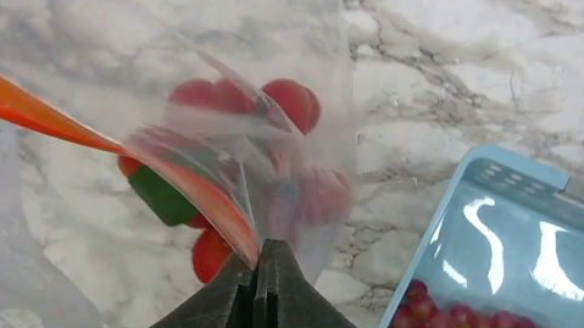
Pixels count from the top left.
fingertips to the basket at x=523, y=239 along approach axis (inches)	4.9
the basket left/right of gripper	right
